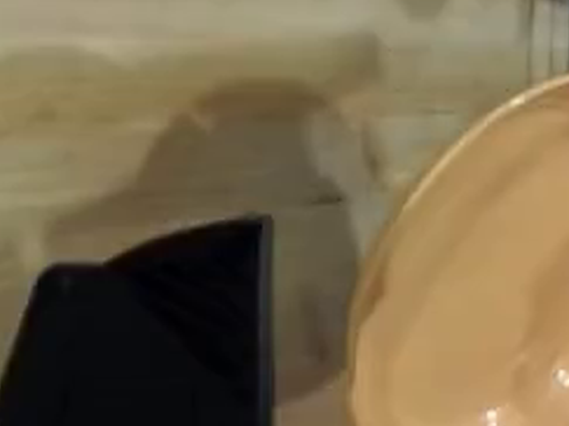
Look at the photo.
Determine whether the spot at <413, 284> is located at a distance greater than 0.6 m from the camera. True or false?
False
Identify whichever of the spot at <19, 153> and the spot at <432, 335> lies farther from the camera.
The spot at <19, 153>
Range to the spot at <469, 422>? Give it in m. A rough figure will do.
About 0.35 m
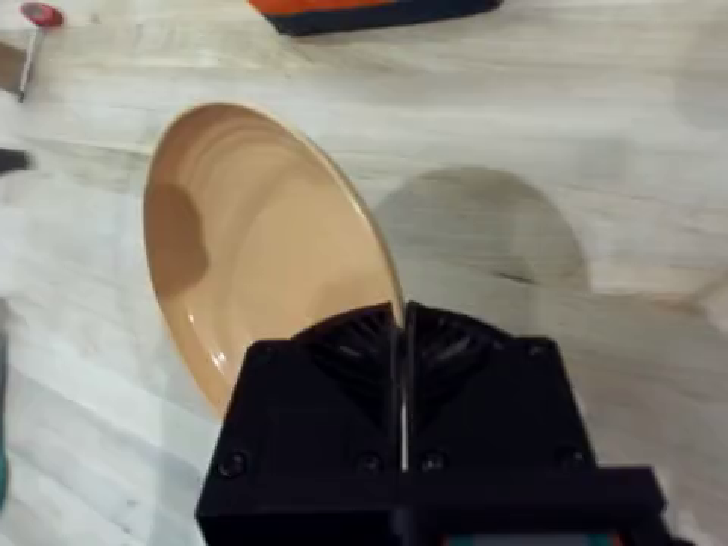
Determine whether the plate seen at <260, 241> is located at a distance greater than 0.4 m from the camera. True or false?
False
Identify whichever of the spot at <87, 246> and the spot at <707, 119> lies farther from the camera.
The spot at <87, 246>
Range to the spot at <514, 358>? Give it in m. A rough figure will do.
About 0.15 m
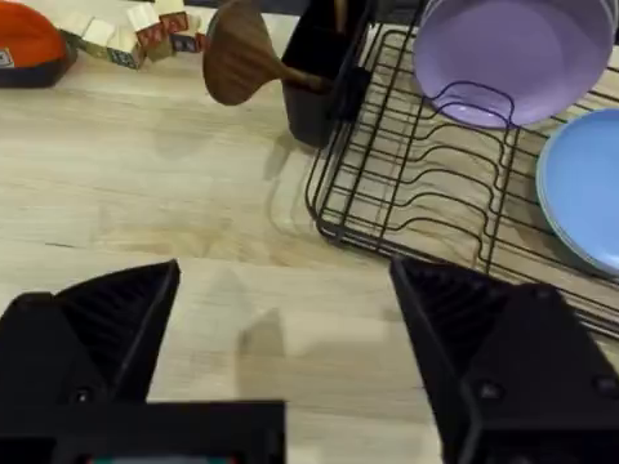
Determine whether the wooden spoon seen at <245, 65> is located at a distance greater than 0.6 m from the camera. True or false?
False
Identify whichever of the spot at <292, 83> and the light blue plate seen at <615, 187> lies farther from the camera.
The light blue plate seen at <615, 187>
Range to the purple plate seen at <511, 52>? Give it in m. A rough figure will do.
About 0.49 m
